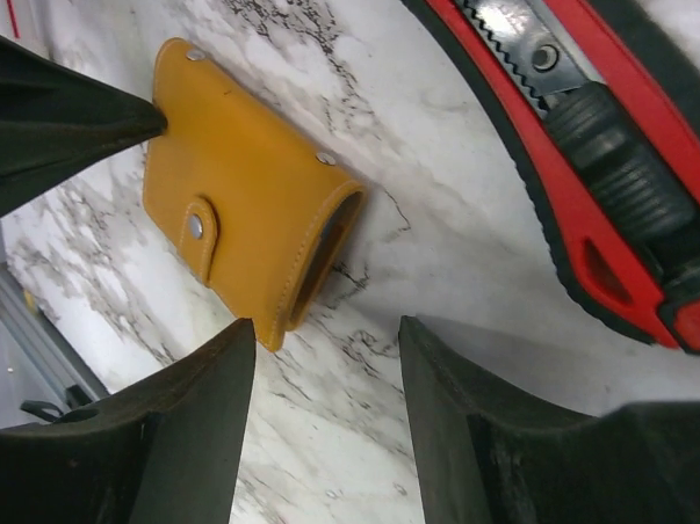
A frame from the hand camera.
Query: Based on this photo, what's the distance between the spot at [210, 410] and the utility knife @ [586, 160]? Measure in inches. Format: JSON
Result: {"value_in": 3.6}
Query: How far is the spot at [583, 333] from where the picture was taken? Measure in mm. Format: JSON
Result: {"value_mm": 118}
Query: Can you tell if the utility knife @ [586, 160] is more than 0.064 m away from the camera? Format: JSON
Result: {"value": true}
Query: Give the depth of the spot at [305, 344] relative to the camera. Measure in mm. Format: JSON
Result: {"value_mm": 188}
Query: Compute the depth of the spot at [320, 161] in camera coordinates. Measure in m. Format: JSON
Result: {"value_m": 0.141}
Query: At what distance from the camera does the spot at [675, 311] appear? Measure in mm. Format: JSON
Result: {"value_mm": 89}
